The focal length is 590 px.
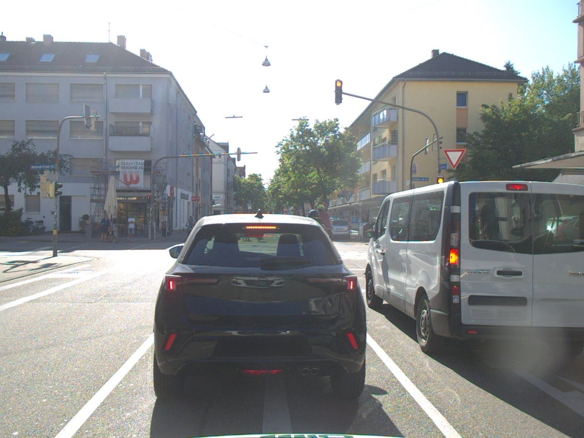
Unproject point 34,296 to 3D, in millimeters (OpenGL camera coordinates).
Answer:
(-5121, -1464, -11597)

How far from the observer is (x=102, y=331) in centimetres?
792

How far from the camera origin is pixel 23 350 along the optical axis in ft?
22.1

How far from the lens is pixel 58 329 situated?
8.13m

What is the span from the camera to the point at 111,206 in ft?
137

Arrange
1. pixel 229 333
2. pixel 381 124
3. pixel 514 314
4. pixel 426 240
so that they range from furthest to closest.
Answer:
pixel 381 124
pixel 426 240
pixel 514 314
pixel 229 333

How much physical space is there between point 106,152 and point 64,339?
1611 inches

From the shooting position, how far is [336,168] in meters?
56.9

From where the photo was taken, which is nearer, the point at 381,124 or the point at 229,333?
the point at 229,333

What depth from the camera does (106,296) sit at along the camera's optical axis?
11.5m

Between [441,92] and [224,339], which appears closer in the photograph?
[224,339]

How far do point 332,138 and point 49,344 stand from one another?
157 ft

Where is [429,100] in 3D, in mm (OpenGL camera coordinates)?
(10994, 9010, -47467)

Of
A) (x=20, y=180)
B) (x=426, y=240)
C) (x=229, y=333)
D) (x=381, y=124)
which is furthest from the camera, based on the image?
(x=381, y=124)

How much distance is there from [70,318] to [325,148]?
156 feet

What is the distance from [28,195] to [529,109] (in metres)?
34.1

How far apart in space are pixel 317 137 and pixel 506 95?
1795 centimetres

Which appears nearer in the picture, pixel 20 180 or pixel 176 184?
pixel 20 180

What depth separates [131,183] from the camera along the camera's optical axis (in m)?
43.9

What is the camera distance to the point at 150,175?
148ft

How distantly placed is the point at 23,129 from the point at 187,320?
4677 centimetres

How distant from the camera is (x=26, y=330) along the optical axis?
803 centimetres

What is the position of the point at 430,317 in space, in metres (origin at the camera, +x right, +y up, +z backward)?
(1.65, -1.12, -7.07)
